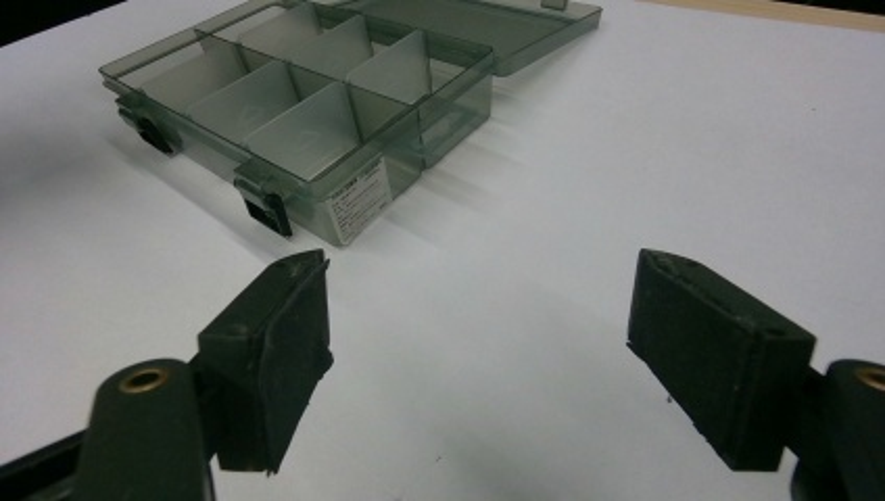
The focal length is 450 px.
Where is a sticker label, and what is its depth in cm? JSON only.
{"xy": [360, 199], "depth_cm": 20.2}
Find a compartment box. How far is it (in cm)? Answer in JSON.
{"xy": [318, 99], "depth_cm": 22.0}
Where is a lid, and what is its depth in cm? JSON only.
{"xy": [524, 26], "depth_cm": 33.7}
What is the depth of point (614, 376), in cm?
15.8
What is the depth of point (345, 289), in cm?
19.4
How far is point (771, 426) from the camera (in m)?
0.07
